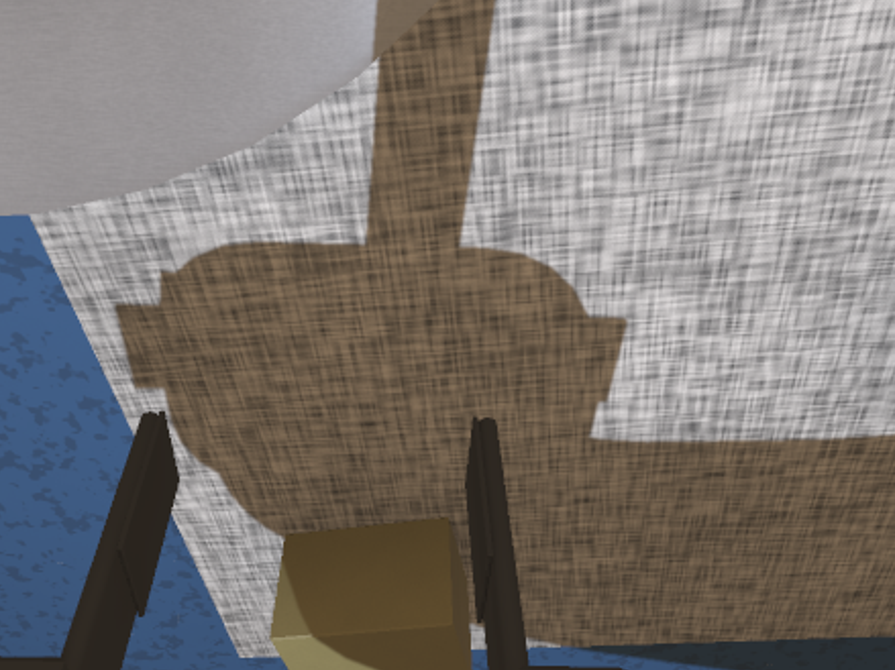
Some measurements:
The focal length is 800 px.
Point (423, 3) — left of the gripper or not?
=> no
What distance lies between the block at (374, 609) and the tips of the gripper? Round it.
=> 11cm
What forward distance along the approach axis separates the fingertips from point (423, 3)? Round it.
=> 4cm
